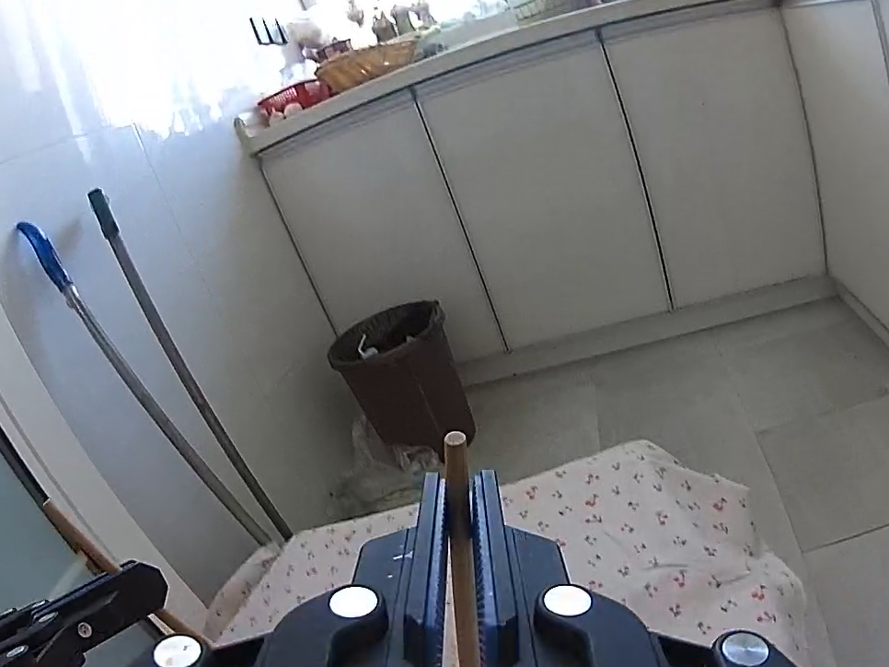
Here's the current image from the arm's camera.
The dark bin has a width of 0.217 metres.
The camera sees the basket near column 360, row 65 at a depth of 1.195 metres.
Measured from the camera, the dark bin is 1.143 metres away.
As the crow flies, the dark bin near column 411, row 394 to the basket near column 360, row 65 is 0.768 metres.
